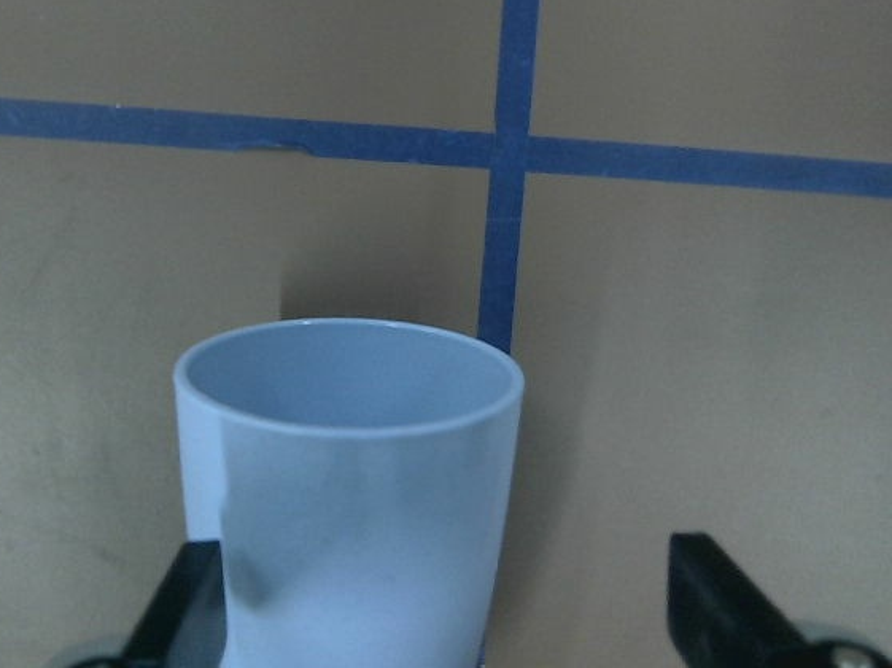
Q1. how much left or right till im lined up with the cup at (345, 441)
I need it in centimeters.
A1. From here, 1.9 cm left.

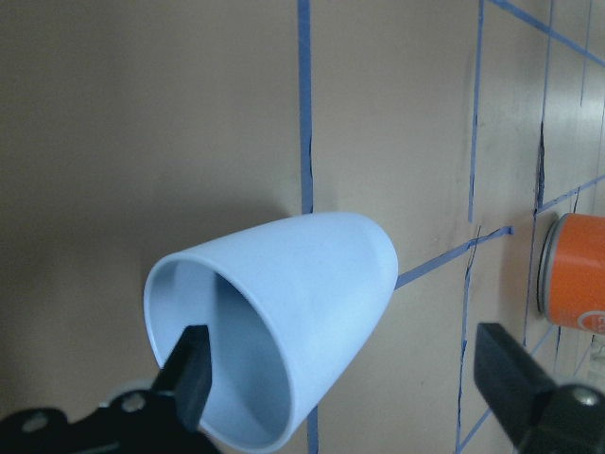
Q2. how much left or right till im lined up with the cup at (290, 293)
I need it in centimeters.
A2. From here, 1.9 cm left.

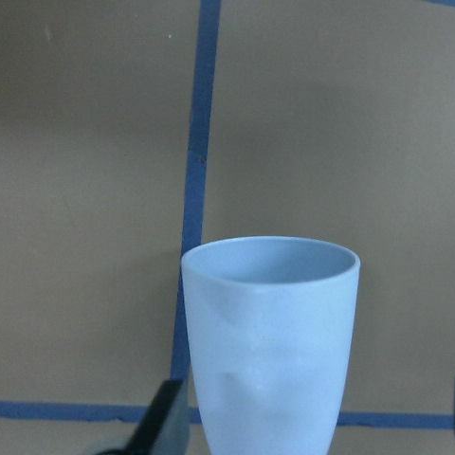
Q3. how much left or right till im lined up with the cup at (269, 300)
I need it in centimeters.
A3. From here, 1.8 cm left.

